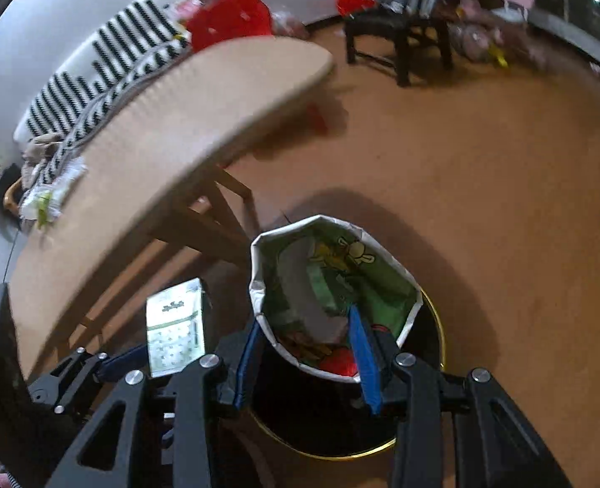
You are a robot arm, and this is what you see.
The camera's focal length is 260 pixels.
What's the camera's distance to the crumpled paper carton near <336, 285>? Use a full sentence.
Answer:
From where the picture was taken, the crumpled paper carton near <336, 285> is about 11.8 centimetres away.
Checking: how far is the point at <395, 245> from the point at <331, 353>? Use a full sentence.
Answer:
The estimated distance from the point at <331, 353> to the point at <395, 245> is 50.1 centimetres.
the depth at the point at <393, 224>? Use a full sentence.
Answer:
The point at <393, 224> is at a depth of 59.8 centimetres.
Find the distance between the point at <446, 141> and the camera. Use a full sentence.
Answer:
The camera is separated from the point at <446, 141> by 66.5 centimetres.
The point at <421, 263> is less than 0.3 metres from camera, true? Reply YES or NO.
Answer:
NO
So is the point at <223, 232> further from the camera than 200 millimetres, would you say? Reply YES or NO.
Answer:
YES
